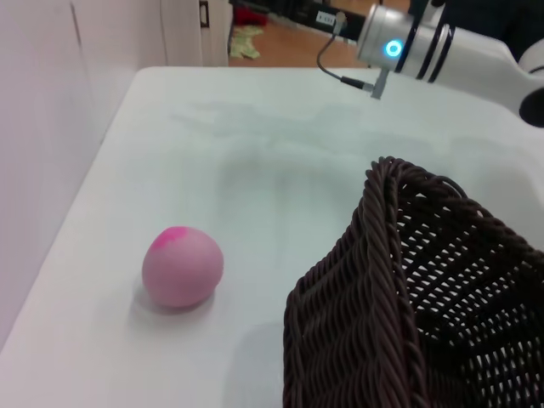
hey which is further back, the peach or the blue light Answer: The blue light.
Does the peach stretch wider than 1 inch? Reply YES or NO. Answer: YES.
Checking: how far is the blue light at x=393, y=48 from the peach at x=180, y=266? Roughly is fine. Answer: 11 inches.
